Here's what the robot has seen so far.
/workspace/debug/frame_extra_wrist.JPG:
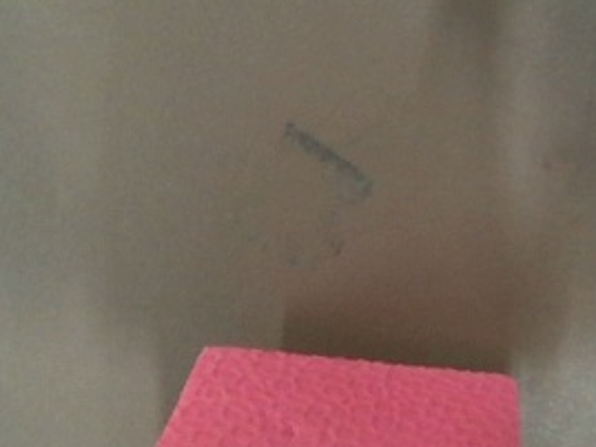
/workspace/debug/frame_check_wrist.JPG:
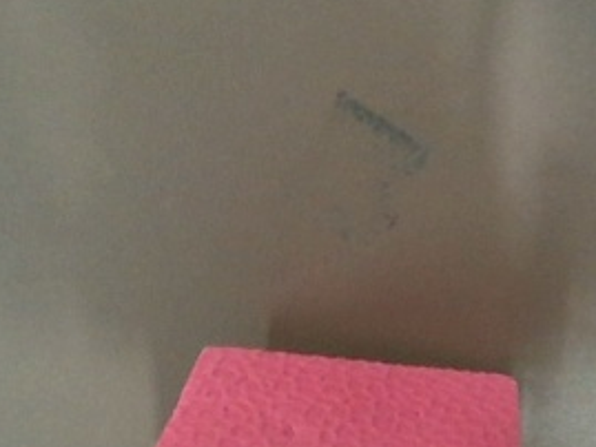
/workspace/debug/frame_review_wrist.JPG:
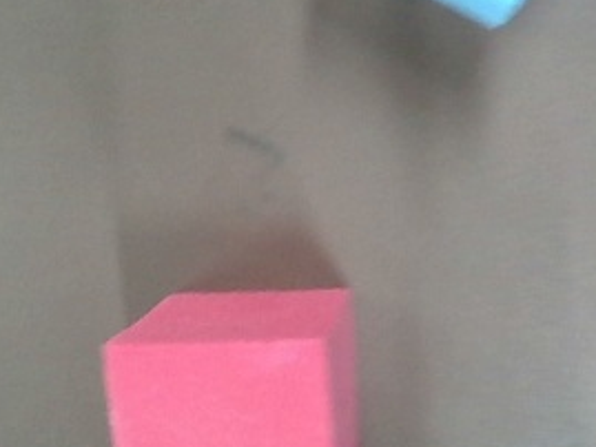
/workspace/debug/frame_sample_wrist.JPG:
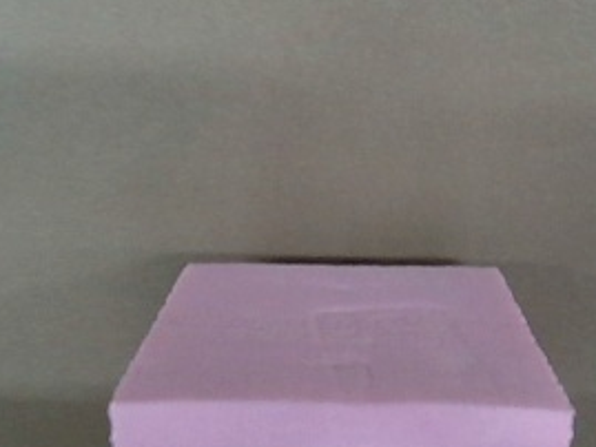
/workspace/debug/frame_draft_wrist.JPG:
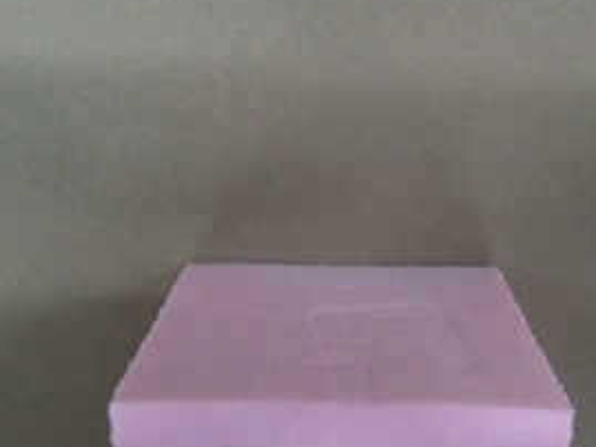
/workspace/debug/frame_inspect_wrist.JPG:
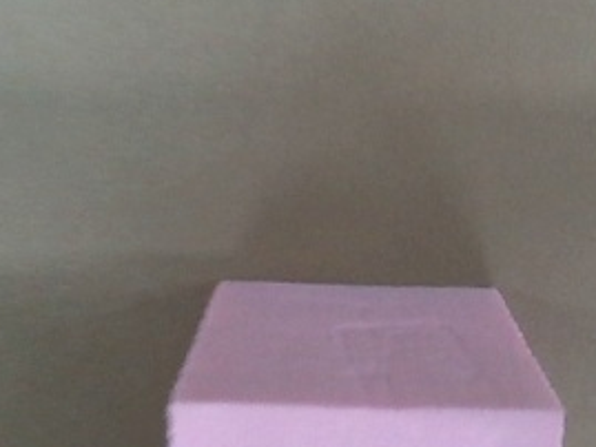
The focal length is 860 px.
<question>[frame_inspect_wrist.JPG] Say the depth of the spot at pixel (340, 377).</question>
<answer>About 13.2 cm from the camera.</answer>
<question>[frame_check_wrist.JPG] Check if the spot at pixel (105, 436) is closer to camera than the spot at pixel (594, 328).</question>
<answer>no</answer>
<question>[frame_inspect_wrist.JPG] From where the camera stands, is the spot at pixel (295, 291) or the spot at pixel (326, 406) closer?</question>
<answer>Closer: the spot at pixel (326, 406)</answer>
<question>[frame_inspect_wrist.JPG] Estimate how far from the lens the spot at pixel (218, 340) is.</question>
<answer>14.9 cm or so.</answer>
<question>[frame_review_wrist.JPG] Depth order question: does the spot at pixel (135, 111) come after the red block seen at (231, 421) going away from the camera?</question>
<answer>yes</answer>
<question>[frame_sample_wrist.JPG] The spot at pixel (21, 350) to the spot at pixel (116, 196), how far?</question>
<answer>approx 4.1 cm</answer>
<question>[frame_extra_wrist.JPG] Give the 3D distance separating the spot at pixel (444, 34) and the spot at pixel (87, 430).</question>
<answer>Just about 11.3 cm.</answer>
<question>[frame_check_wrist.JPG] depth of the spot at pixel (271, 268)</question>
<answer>It's roughly 17.0 cm from the lens.</answer>
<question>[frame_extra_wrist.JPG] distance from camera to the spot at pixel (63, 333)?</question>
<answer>Roughly 18.6 cm from the viewpoint.</answer>
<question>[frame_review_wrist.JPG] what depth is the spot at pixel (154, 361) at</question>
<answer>22.5 cm, roughly.</answer>
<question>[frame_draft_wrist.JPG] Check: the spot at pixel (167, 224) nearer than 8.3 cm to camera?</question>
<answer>no</answer>
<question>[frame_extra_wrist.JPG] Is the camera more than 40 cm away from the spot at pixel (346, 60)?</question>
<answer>no</answer>
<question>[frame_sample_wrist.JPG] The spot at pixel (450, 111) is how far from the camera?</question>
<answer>About 17.5 cm from the camera.</answer>
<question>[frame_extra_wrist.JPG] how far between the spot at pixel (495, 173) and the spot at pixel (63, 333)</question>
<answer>About 9.6 cm, straight-line.</answer>
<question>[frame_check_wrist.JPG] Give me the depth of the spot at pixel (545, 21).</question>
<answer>The camera is 14.7 cm from the spot at pixel (545, 21).</answer>
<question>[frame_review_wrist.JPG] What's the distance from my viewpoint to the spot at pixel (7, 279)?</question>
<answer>The camera is 30.0 cm from the spot at pixel (7, 279).</answer>
